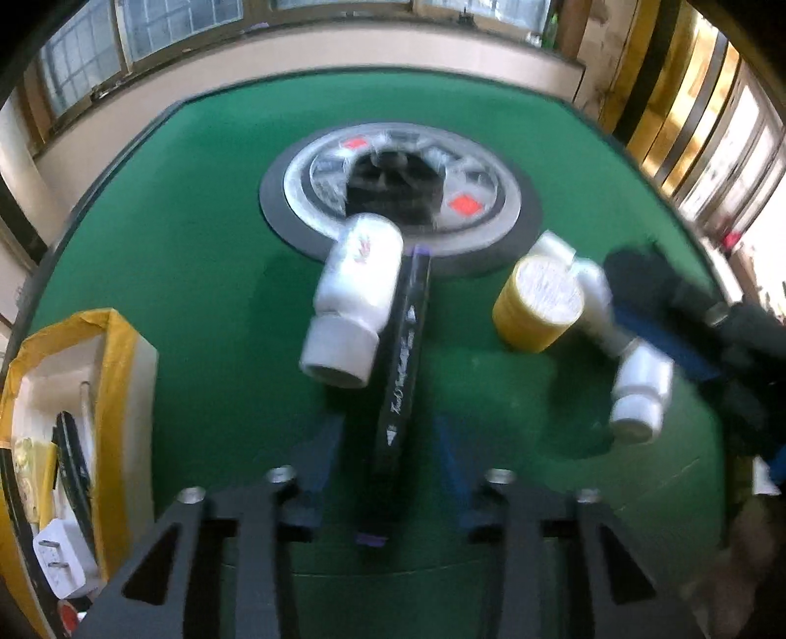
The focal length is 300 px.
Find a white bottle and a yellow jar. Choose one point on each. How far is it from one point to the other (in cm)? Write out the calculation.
White bottle: at (356, 289), depth ≈ 12.3 cm
Yellow jar: at (539, 303), depth ≈ 12.5 cm
Difference in the image plane ≈ 8.2 cm
Depth difference = 12.5 - 12.3 = 0.2 cm
Straight-line distance = √(difference in the image plane² + depth difference²) = √(8.2² + 0.2²) = 8.2 cm
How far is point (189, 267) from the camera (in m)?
0.166
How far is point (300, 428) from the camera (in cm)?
12.6
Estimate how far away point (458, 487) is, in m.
0.074
